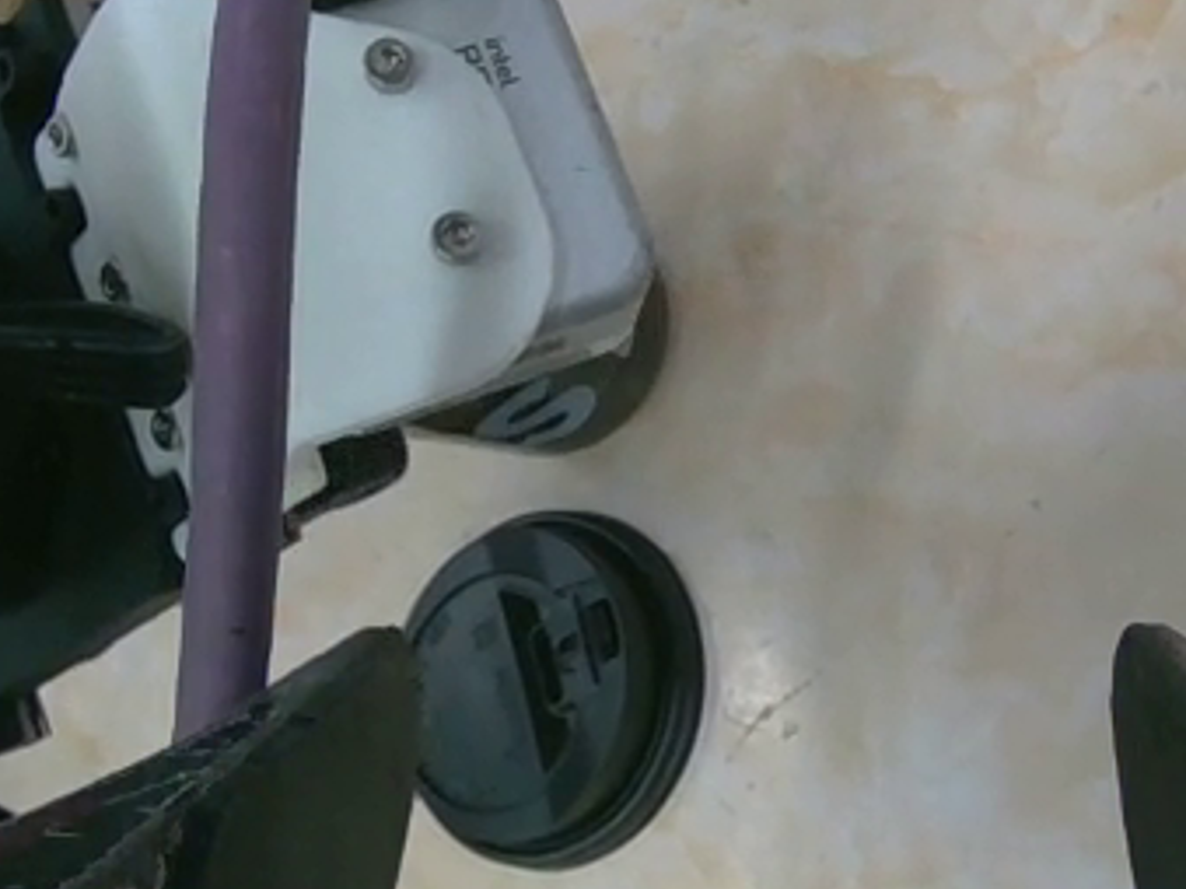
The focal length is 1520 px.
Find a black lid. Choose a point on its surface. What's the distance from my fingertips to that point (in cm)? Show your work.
Where the fingertips would meet: pixel (762, 650), depth ~ 14.9 cm
Black lid: pixel (547, 621), depth ~ 37.7 cm
Ahead = object depth - fingertip depth = 37.7 - 14.9 = 22.8 cm
Right of the fingertips ~ -5.9 cm
Down from the fingertips ~ 2.4 cm
Straight-line distance = sqrt(ahead**2 + right**2 + down**2) = sqrt(22.8**2 + (-5.9)**2 + 2.4**2) = 23.7 cm
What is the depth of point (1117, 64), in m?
0.35
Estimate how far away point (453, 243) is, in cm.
16.5
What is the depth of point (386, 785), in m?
0.14
